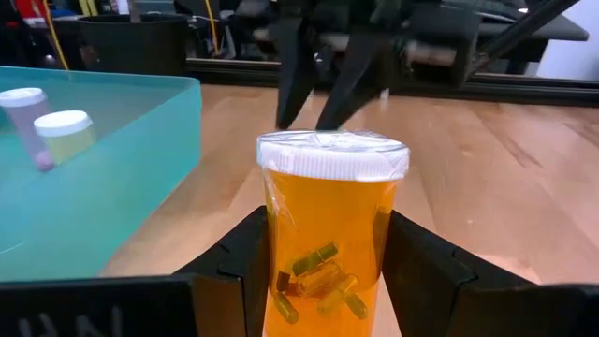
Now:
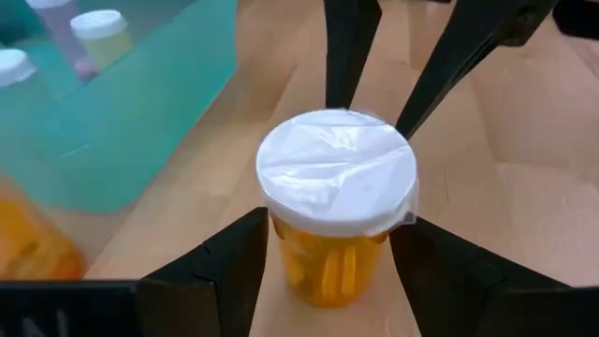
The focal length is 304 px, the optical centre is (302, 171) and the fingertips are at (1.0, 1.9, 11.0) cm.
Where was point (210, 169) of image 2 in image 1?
[160, 262]
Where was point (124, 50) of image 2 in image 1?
[87, 144]
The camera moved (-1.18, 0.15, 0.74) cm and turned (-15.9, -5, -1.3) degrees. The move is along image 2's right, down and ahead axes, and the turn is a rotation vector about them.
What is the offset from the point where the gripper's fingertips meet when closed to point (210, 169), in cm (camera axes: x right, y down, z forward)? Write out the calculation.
Match in image 1: (160, 262)
Lens distortion: small
Corrected for the turn = (160, 262) rotated by (15.9, 5, 1.3) degrees = (195, 171)
Disparity in x = 195 - 210 = -15 px
Pixels from centre = 195 - 302 = -107 px
Depth = (focal length * move right - pixels from centre * move ahead) / disparity = (304 * (-1.18) - (-107) * 0.74) / (-15) = (-358.72 - (-79.18)) / (-15) = -279.54 / (-15) = 18.6 cm
Right of the camera = (x - centre x) * depth / focal length = (210 - 302) * 18.6 / 304 = -5.6 cm
Down from the camera = (y - centre y) * depth / focal length = (169 - 171) * 18.6 / 304 = -0.1 cm
From the fingertips = (right, down, depth) - fingertips = (-5.6, -0.1, 18.6) - (1.0, 1.9, 11.0) = (-6.6, -2.0, 7.6) cm
Between the fingers? no
